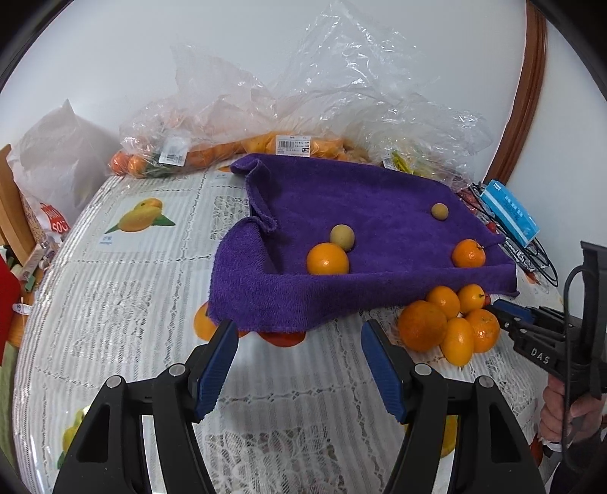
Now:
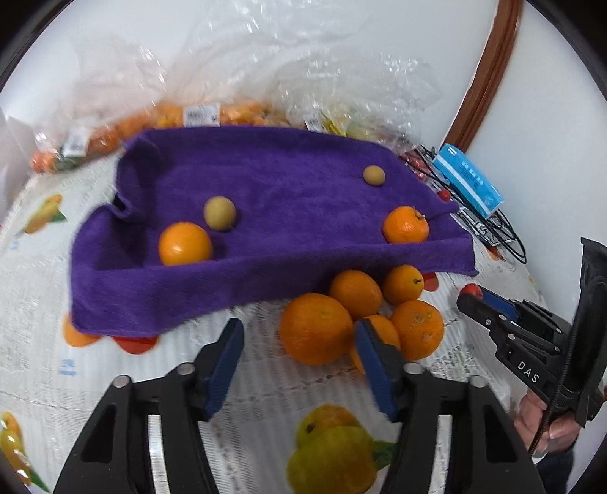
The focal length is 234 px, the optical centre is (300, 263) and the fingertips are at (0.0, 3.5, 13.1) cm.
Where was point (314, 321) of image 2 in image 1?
[427, 317]
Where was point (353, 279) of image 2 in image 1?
[443, 292]
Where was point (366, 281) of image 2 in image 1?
[451, 294]
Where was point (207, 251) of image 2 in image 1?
[346, 266]
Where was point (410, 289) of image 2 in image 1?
[476, 301]
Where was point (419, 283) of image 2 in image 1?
[482, 297]
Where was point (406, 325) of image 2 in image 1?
[476, 325]
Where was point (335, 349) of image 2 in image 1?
[436, 339]
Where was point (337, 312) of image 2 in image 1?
[439, 312]
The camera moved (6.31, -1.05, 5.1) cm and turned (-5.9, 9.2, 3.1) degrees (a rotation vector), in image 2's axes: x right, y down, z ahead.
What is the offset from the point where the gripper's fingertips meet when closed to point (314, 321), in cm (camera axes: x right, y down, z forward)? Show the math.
In image 1: (427, 317)
Lens distortion: too large to triangulate
Depth by eye ≈ 11.7 cm
Right of the camera = (x - centre x) * depth / focal length = (314 - 300) * 11.7 / 234 = 0.7 cm
Down from the camera = (y - centre y) * depth / focal length = (321 - 263) * 11.7 / 234 = 2.9 cm
Offset = (right, down, depth) - fingertips = (0.7, 2.9, 11.7) - (0.0, 3.5, 13.1) = (0.7, -0.6, -1.4) cm
Between the fingers? yes
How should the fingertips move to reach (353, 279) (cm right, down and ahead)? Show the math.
In image 1: (443, 292)
Lens distortion: too large to triangulate
Depth by eye ≈ 14.4 cm
Right of the camera = (x - centre x) * depth / focal length = (353 - 300) * 14.4 / 234 = 3.3 cm
Down from the camera = (y - centre y) * depth / focal length = (279 - 263) * 14.4 / 234 = 1.0 cm
Offset = (right, down, depth) - fingertips = (3.3, 1.0, 14.4) - (0.0, 3.5, 13.1) = (3.3, -2.5, 1.3) cm
Between the fingers? no
